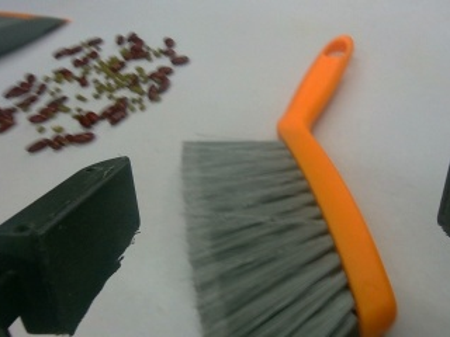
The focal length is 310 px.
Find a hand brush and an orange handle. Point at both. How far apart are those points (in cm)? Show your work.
Hand brush: at (291, 278), depth ≈ 12.0 cm
Orange handle: at (370, 285), depth ≈ 11.6 cm
Difference in the image plane ≈ 3.0 cm
Depth difference = 12.0 − 11.6 = 0.4 cm
Total distance = √(difference in the image plane² + depth difference²) = √(3.0² + 0.4²) = 3.0 cm
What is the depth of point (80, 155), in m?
0.21
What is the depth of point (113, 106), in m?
0.24
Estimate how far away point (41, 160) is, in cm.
21.0
